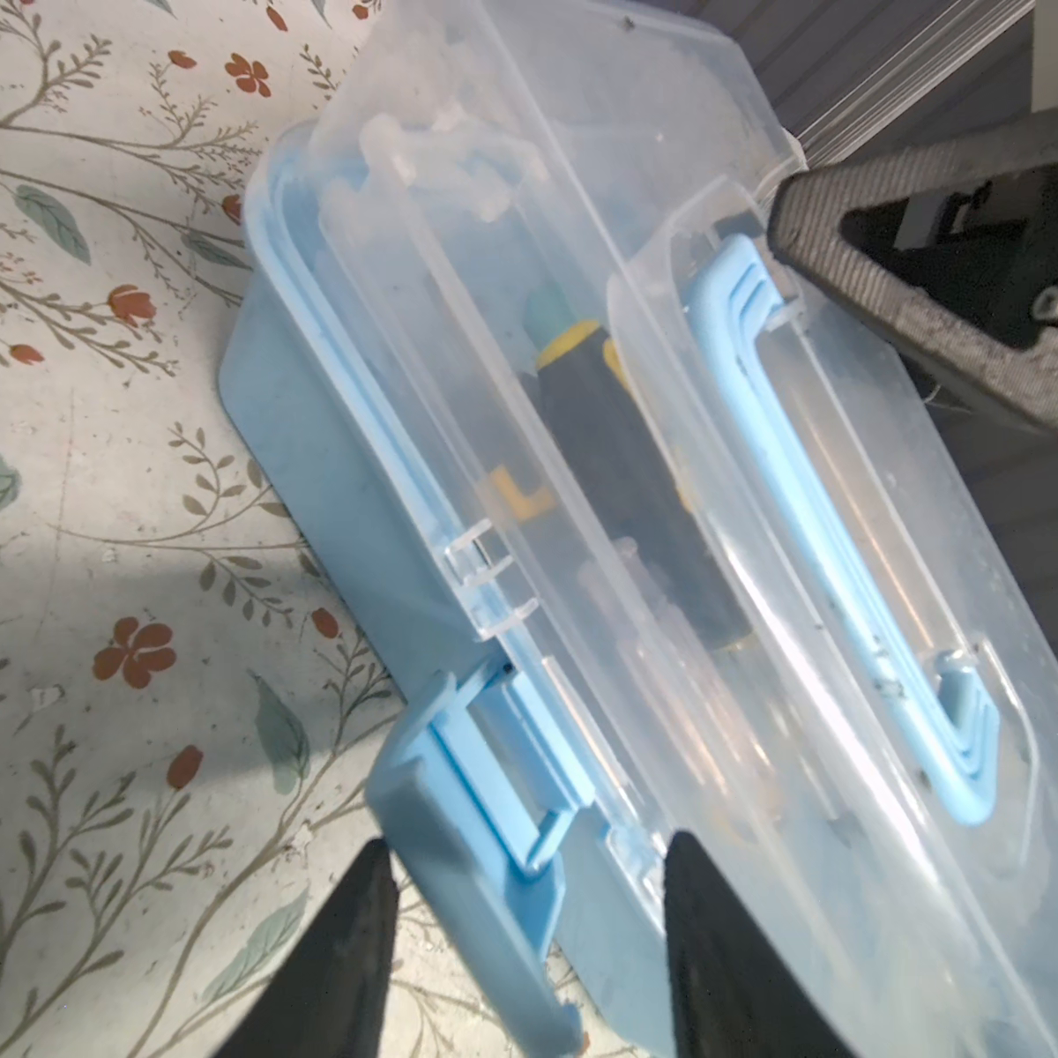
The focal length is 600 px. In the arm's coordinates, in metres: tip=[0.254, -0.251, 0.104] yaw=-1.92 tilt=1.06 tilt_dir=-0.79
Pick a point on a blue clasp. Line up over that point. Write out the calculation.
Blue clasp: at (467, 826)
Going straight down, the gripper lands at: (496, 870)
Gap right in the image ≈ -0.008 m
Gap up in the image ≈ 0.007 m
Image right, in the arm's axes = (cos(yaw), sin(yaw)) = (cos(-1.92), sin(-1.92)) = (-0.342, -0.940)
Image up, in the arm's axes = (-sin(yaw), cos(yaw)) = (0.940, -0.342)
Move = gap right * image right + gap up * image up = -0.008 * (-0.342, -0.940) + 0.007 * (0.940, -0.342) = (0.009, 0.005) m
New position = tip + move = (0.254, -0.251) + (0.009, 0.005) = (0.263, -0.246) m
Length of the move = sqrt(0.009^2 + 0.005^2) = 0.010 m
Lined up before moving (within 0.02 m)? 0.010 < 0.02, so yes
